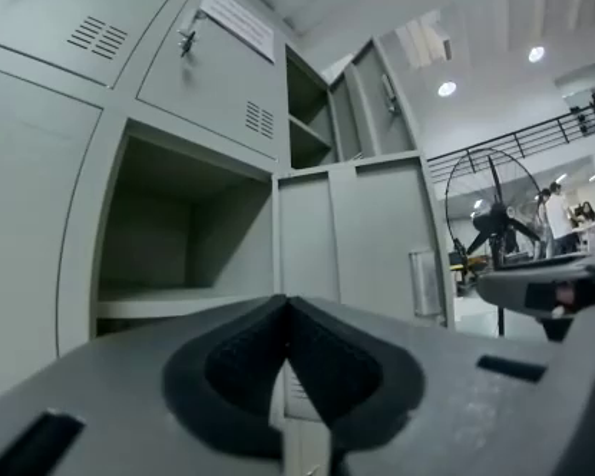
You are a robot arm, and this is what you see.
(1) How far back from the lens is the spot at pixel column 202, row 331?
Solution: about 7 cm
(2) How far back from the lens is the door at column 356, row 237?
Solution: about 32 cm
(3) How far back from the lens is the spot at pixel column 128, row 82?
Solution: about 18 cm
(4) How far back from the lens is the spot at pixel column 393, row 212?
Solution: about 31 cm
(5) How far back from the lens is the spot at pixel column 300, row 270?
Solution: about 35 cm
